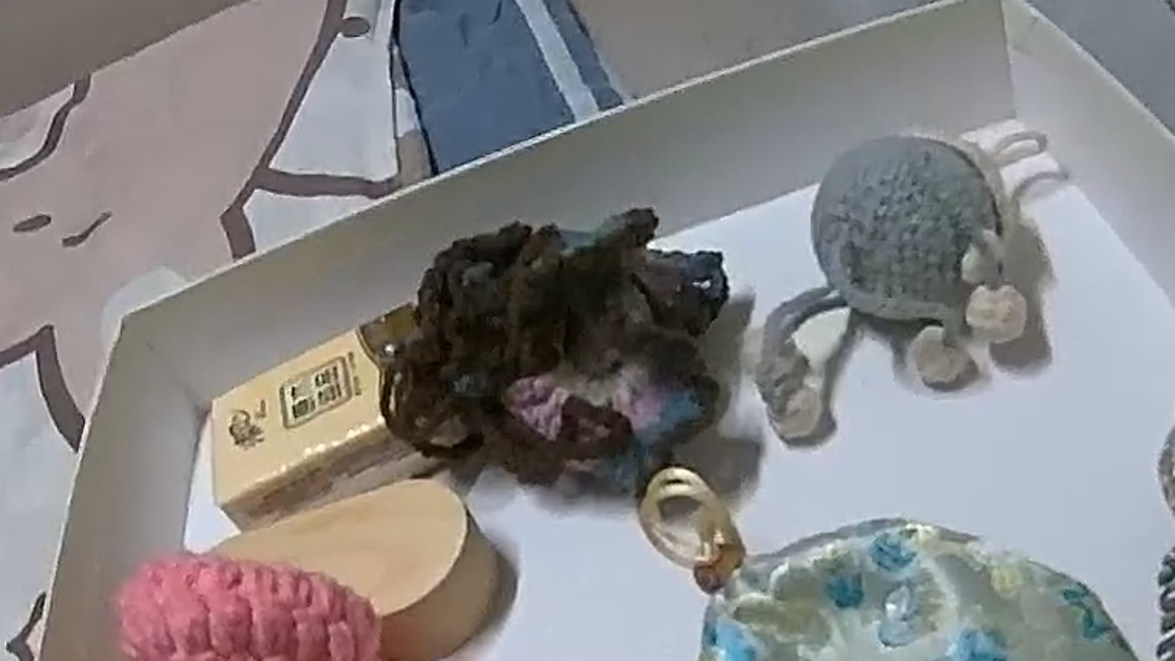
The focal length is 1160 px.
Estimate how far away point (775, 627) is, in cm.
22.3
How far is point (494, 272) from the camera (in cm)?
29.9
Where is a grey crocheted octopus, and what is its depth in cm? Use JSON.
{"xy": [914, 213], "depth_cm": 28.3}
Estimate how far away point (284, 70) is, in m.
0.54
